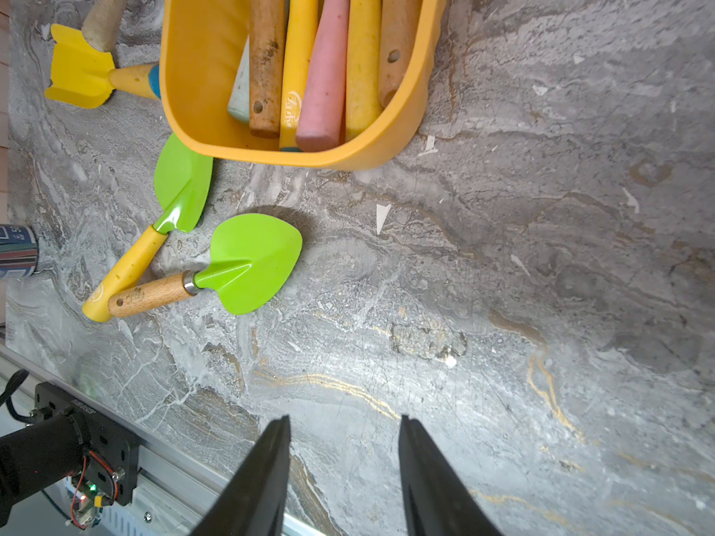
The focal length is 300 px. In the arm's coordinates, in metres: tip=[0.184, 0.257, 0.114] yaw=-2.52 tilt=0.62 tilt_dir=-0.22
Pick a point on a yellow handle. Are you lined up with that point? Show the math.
Yellow handle: pixel (136, 261)
Spot straight below the gripper: (420, 348)
Offset right in the picture: about -0.253 m
Offset up in the picture: about 0.050 m
Picture right, in the arm's axes = (cos(yaw), sin(yaw)) = (cos(-2.52), sin(-2.52)) = (-0.813, -0.582)
Picture up, in the arm's axes = (-sin(yaw), cos(yaw)) = (0.582, -0.813)
Move = offset right * picture right + offset up * picture up = -0.253 * (-0.813, -0.582) + 0.050 * (0.582, -0.813) = (0.235, 0.107) m
Goal = tip + move = (0.184, 0.257) + (0.235, 0.107) = (0.419, 0.364) m
Distance to move = sqrt(0.235^2 + 0.107^2) = 0.258 m
Lined up (within 0.02 m)? 0.258 >= 0.02, so no
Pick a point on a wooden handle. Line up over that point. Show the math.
Wooden handle: pixel (153, 294)
Spot straight below the gripper: (420, 348)
Offset right in the picture: about -0.220 m
Offset up in the picture: about 0.023 m
Picture right, in the arm's axes = (cos(yaw), sin(yaw)) = (cos(-2.52), sin(-2.52)) = (-0.813, -0.582)
Picture up, in the arm's axes = (-sin(yaw), cos(yaw)) = (0.582, -0.813)
Move = offset right * picture right + offset up * picture up = -0.220 * (-0.813, -0.582) + 0.023 * (0.582, -0.813) = (0.192, 0.109) m
Goal = tip + move = (0.184, 0.257) + (0.192, 0.109) = (0.376, 0.366) m
Distance to move = sqrt(0.192^2 + 0.109^2) = 0.221 m
Lined up before moving (within 0.02 m)? 0.221 >= 0.02, so no
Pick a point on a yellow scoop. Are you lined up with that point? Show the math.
Yellow scoop: pixel (79, 69)
Spot straight below the gripper: (420, 348)
Offset right in the picture: about -0.349 m
Offset up in the picture: about 0.235 m
Picture right, in the arm's axes = (cos(yaw), sin(yaw)) = (cos(-2.52), sin(-2.52)) = (-0.813, -0.582)
Picture up, in the arm's axes = (-sin(yaw), cos(yaw)) = (0.582, -0.813)
Move = offset right * picture right + offset up * picture up = -0.349 * (-0.813, -0.582) + 0.235 * (0.582, -0.813) = (0.421, 0.012) m
Goal = tip + move = (0.184, 0.257) + (0.421, 0.012) = (0.605, 0.269) m
Distance to move = sqrt(0.421^2 + 0.012^2) = 0.421 m
Lined up (within 0.02 m)? 0.421 >= 0.02, so no
